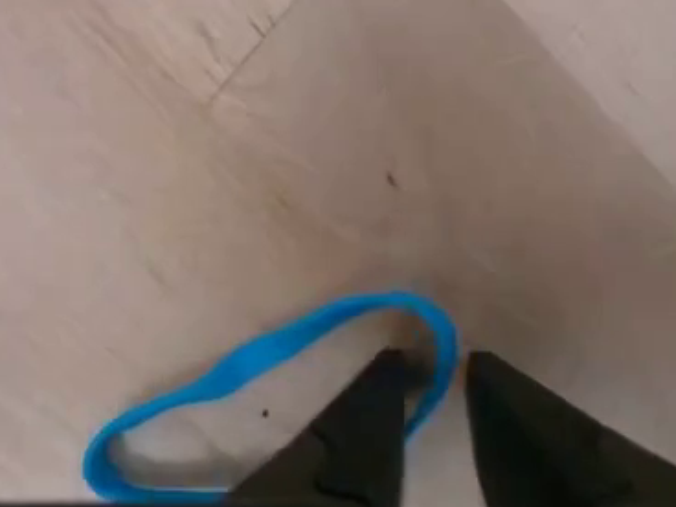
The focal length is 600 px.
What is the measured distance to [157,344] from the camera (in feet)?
0.362

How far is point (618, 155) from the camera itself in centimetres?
9.0

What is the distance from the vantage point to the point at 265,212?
102 millimetres

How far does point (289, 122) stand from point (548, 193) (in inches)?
1.69

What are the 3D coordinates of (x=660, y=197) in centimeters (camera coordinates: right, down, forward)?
(5.1, -0.9, 9.0)

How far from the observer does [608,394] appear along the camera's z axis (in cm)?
9.8

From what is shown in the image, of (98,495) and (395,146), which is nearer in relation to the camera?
(395,146)

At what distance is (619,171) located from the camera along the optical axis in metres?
0.090

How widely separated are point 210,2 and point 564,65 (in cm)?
5.5

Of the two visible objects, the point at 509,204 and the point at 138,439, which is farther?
the point at 138,439

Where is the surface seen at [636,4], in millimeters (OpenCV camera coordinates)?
(44, -37, 85)

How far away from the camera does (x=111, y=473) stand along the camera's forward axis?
0.389ft

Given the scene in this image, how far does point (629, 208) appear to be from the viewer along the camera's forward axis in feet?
0.299

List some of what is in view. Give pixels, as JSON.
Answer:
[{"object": "blue band", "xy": [269, 390]}]

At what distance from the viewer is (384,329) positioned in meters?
0.102

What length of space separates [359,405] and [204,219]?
4.3 centimetres

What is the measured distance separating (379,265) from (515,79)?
3.6 cm
